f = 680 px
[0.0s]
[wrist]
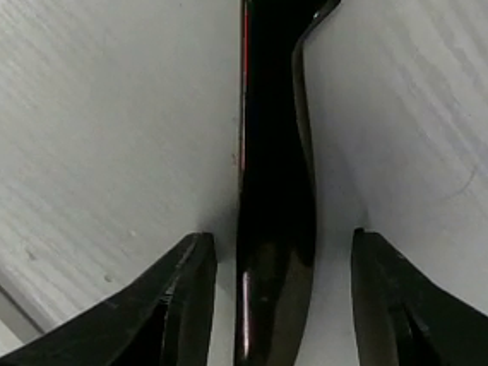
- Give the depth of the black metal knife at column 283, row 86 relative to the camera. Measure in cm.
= 13.0
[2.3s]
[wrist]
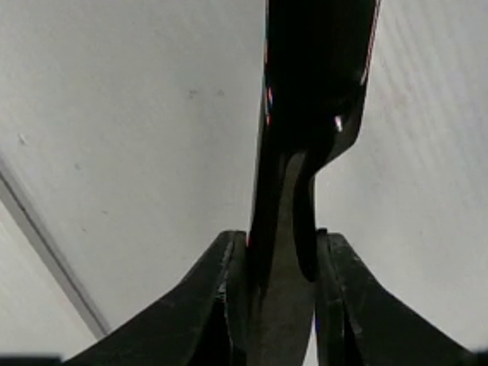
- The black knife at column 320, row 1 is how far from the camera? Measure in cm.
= 11.0
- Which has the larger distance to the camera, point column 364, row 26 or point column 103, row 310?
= point column 103, row 310
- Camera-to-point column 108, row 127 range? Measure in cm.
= 19.9
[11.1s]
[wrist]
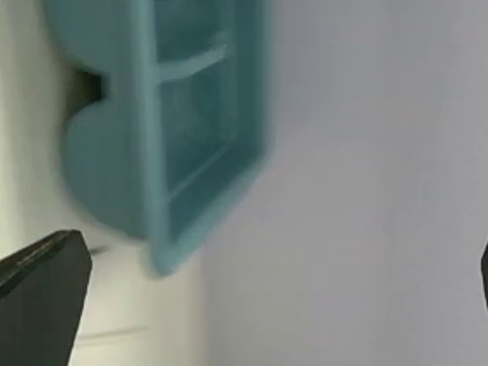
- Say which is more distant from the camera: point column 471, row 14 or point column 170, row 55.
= point column 471, row 14
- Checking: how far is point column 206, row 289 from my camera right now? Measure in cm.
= 84.2
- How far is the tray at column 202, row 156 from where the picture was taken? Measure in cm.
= 67.3
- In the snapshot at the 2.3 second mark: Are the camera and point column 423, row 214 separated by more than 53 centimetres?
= no
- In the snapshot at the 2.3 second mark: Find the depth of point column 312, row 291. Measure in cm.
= 15.0
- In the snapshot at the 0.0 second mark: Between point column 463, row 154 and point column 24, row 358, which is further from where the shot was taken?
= point column 463, row 154
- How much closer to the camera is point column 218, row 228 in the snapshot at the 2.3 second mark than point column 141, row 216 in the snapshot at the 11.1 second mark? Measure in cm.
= 24.0
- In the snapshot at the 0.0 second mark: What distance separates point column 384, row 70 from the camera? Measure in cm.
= 13.3
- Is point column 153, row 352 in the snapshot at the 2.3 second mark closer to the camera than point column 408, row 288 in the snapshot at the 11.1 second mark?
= yes
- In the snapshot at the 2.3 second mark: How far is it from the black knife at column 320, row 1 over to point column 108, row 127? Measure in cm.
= 10.4
